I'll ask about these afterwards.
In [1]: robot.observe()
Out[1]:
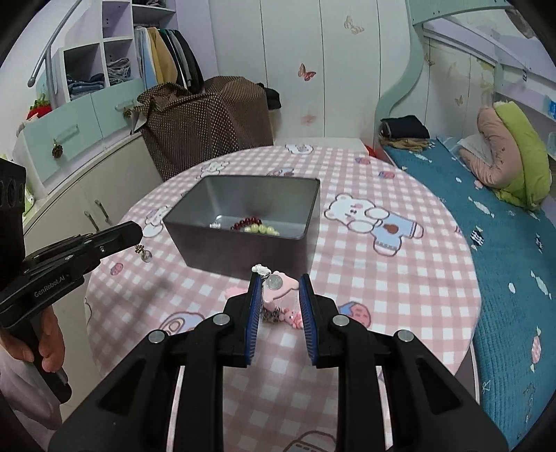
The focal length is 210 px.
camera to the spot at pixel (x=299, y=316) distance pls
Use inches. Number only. 6.8
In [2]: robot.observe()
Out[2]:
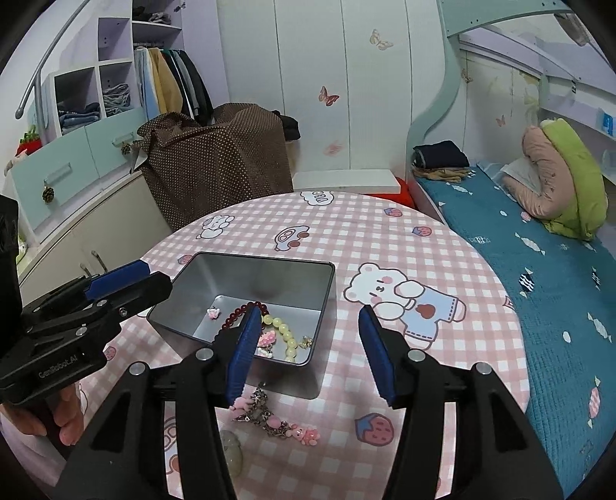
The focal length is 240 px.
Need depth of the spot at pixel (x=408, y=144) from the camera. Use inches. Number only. 51.3
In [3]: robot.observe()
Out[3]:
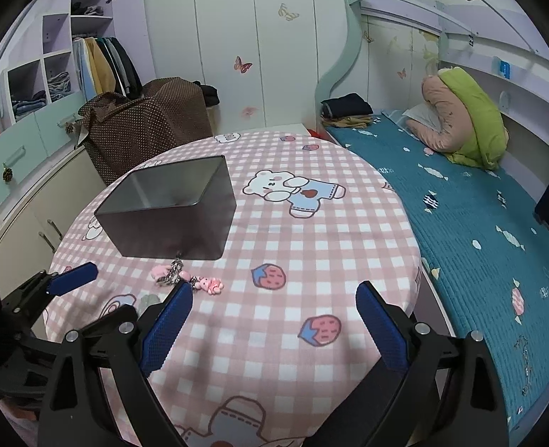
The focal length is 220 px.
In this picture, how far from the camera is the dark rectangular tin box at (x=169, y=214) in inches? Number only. 6.9
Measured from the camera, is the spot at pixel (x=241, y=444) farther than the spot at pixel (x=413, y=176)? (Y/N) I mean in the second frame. N
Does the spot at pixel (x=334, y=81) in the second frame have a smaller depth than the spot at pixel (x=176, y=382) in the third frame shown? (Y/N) N
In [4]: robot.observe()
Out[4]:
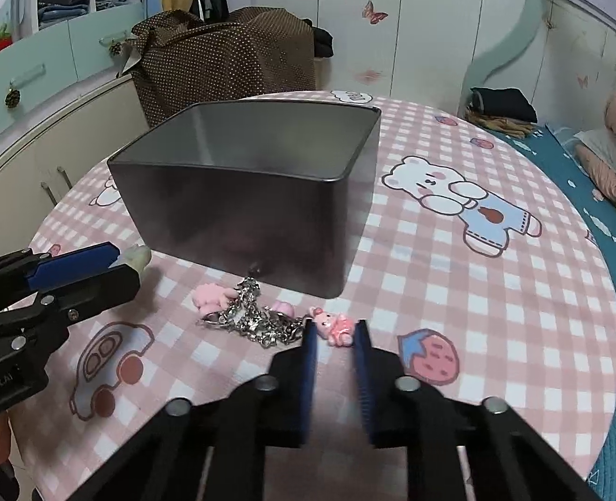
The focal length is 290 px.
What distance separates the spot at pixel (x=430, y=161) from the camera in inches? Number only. 9.6
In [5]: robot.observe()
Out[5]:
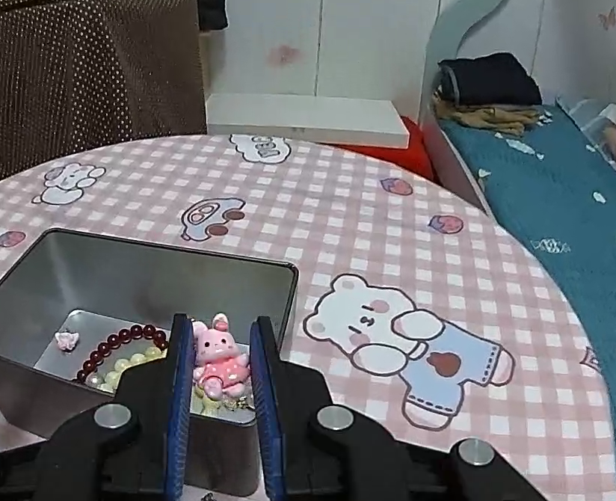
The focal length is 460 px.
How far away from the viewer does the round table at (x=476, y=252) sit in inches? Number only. 14.1
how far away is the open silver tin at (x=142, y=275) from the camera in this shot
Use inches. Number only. 9.5
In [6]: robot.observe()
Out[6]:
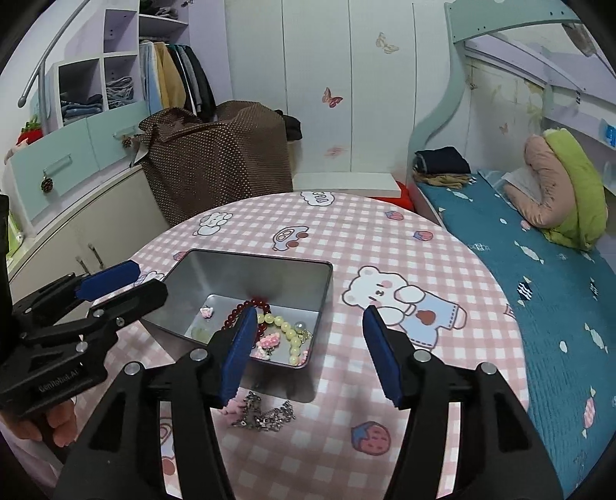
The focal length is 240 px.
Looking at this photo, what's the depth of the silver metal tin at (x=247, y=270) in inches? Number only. 8.5
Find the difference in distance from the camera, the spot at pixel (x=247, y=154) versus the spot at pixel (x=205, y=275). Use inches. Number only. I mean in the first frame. 9.9
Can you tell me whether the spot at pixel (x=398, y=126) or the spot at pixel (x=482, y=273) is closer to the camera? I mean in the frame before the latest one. spot at pixel (x=482, y=273)
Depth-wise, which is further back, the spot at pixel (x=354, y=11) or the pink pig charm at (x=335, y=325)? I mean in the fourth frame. spot at pixel (x=354, y=11)
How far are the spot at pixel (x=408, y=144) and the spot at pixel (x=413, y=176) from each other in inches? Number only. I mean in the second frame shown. 8.9
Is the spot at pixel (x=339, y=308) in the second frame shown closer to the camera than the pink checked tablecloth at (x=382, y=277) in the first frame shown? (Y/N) N
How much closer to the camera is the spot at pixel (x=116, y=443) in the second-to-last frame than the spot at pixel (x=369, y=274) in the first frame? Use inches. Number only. 5.1
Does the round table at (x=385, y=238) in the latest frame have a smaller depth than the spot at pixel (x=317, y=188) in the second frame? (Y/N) Y
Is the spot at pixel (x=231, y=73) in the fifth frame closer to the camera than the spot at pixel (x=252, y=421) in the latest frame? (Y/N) N
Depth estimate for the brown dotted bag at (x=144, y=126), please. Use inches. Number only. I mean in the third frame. 27.9
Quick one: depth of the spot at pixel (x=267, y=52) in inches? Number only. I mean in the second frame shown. 41.5
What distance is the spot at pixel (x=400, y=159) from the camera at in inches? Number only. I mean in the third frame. 36.0
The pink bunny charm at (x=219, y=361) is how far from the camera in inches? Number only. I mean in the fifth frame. 4.9
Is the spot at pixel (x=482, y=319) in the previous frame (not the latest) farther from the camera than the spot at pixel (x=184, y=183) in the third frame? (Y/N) Y
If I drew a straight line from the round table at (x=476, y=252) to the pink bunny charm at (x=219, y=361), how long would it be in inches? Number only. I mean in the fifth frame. 11.3
